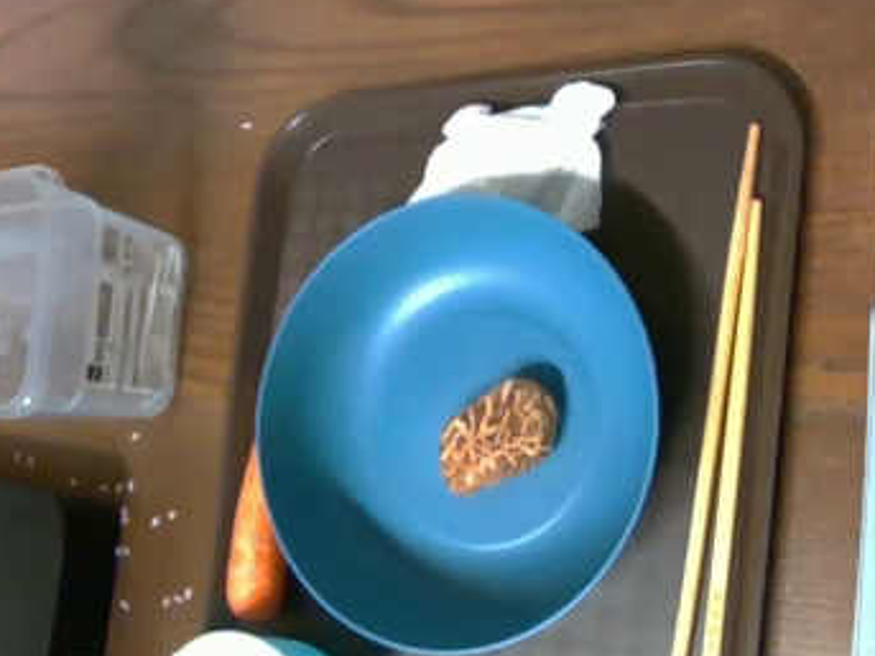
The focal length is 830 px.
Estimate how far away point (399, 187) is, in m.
0.44
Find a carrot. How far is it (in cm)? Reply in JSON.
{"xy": [253, 578], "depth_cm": 43.2}
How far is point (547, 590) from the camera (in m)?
0.36
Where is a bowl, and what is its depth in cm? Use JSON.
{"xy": [465, 297], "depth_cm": 41.0}
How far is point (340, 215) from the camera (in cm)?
45.9
